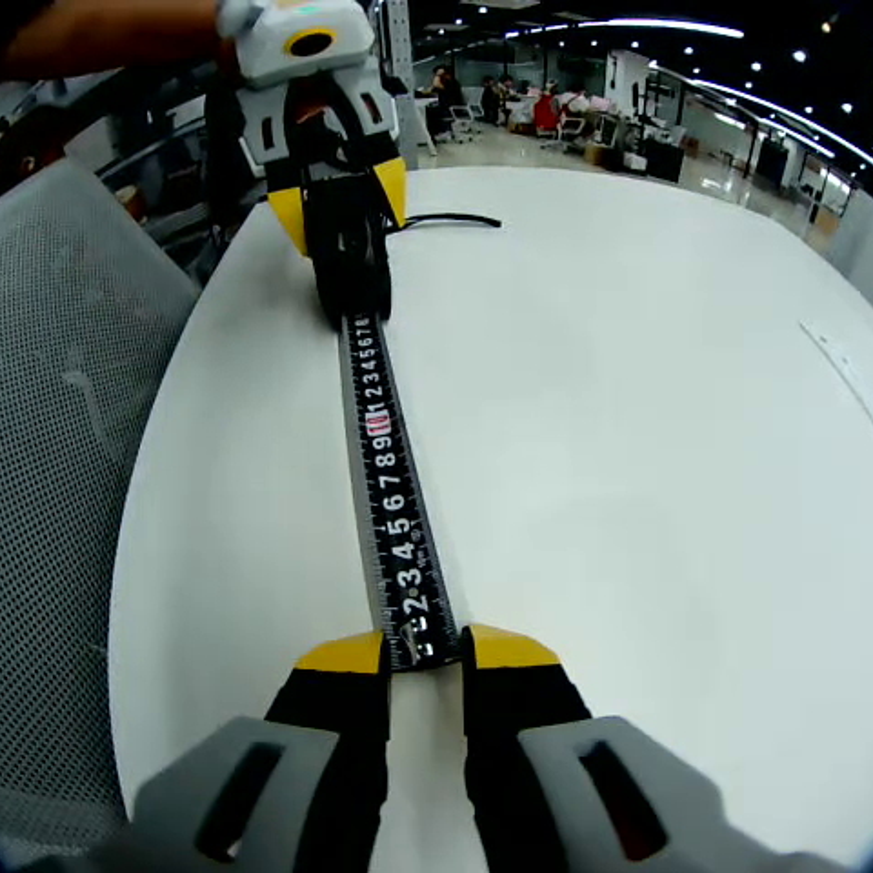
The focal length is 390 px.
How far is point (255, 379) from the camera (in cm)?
21.0
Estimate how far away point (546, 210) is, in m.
0.356
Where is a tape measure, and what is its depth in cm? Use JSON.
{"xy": [401, 562], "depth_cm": 13.0}
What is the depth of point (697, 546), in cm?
13.8
